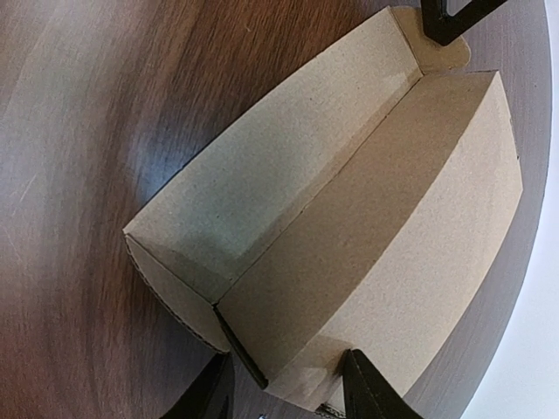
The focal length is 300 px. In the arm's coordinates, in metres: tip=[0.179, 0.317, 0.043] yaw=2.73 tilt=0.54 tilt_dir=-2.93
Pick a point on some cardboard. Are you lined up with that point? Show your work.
Cardboard: at (341, 223)
Going straight down, the gripper lands at: (288, 366)
Offset right in the picture ≈ 0.024 m
Offset up in the picture ≈ 0.048 m
Picture right, in the arm's axes = (cos(yaw), sin(yaw)) = (cos(2.73), sin(2.73)) = (-0.916, 0.400)
Picture up, in the arm's axes = (-sin(yaw), cos(yaw)) = (-0.400, -0.916)
Move = offset right · picture right + offset up · picture up = 0.024 · (-0.916, 0.400) + 0.048 · (-0.400, -0.916) = (-0.041, -0.034) m
Target = tip + move = (0.179, 0.317) + (-0.041, -0.034) = (0.138, 0.283) m
Distance to move = √((-0.041)² + (-0.034)²) = 0.053 m
Lined up (within 0.02 m)? 0.053 ≥ 0.02, so no
